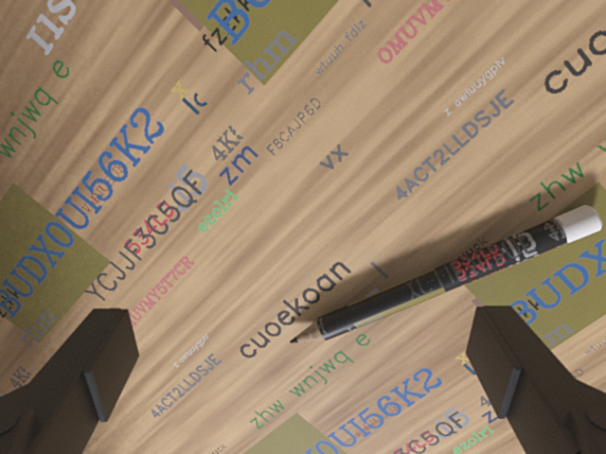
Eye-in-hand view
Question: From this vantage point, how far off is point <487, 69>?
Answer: approximately 14cm

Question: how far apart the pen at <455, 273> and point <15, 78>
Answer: approximately 19cm

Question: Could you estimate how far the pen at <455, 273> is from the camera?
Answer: approximately 16cm

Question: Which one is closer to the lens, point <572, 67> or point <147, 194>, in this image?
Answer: point <572, 67>

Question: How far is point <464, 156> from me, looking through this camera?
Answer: approximately 15cm

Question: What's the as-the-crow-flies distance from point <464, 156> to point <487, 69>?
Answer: approximately 3cm

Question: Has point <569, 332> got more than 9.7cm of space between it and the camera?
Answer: yes

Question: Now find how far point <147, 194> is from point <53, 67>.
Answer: approximately 6cm

